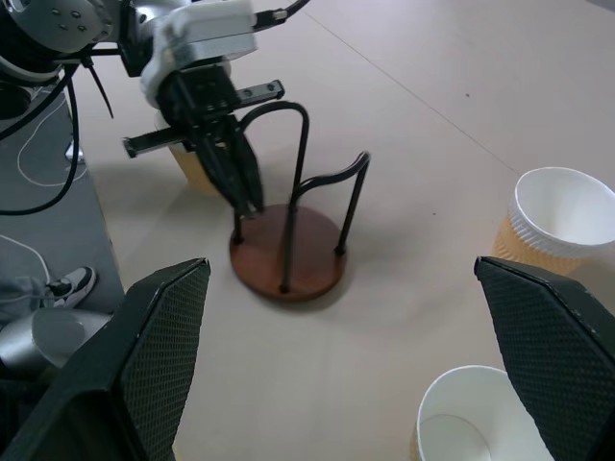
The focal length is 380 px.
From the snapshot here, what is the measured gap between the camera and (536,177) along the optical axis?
11.13 inches

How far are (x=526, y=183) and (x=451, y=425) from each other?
0.594 feet

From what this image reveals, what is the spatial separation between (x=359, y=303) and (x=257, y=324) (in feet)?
0.277

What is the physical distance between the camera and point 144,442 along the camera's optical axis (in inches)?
2.48

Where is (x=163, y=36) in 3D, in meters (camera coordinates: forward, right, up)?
(0.214, -0.080, 0.112)

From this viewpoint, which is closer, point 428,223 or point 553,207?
point 553,207

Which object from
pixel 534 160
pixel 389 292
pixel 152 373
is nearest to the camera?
pixel 152 373

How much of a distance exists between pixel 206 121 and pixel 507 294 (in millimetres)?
205

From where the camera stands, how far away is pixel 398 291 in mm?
316

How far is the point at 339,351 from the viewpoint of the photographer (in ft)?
0.948

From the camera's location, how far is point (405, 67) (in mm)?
518

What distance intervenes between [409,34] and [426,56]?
0.068 metres

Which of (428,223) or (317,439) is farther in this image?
(428,223)

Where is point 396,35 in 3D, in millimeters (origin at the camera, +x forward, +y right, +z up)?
(574, 141, 300)

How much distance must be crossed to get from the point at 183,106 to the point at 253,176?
61 mm

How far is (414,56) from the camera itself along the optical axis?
53.5 centimetres

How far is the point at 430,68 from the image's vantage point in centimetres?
51.4

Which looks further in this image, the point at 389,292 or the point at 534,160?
the point at 534,160

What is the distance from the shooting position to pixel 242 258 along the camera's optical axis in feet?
1.095

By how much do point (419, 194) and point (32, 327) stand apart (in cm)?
44.4

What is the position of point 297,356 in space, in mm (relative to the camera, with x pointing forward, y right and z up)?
(288, -5, -95)

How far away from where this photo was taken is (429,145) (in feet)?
1.378

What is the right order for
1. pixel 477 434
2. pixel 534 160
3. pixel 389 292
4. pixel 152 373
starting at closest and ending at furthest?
pixel 152 373, pixel 477 434, pixel 389 292, pixel 534 160
